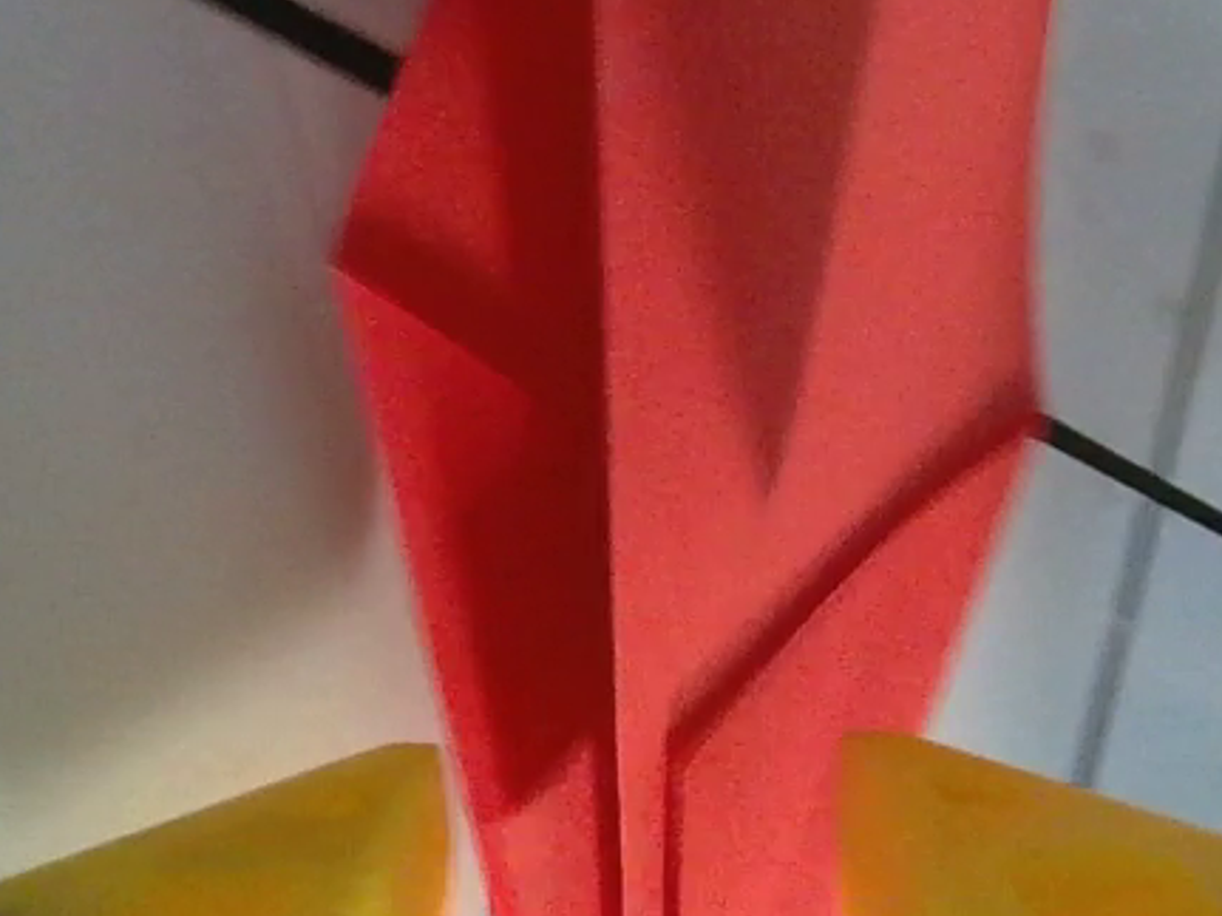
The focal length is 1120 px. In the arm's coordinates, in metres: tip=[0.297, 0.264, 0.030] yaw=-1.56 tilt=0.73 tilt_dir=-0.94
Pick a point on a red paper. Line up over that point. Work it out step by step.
Red paper: pixel (758, 262)
Going straight down, the gripper lands at: (543, 746)
Offset right in the image ≈ 0.026 m
Offset up in the image ≈ 0.045 m
Image right, in the arm's axes = (cos(yaw), sin(yaw)) = (cos(-1.56), sin(-1.56)) = (0.011, -1.000)
Image up, in the arm's axes = (-sin(yaw), cos(yaw)) = (1.000, 0.011)
Move = offset right × image right + offset up × image up = 0.026 × (0.011, -1.000) + 0.045 × (1.000, 0.011) = (0.045, -0.026) m
Target = tip + move = (0.297, 0.264) + (0.045, -0.026) = (0.342, 0.238) m
Length of the move = √(0.045² + (-0.026)²) = 0.052 m
Already lined up (within 0.02 m)? 0.052 ≥ 0.02, so no
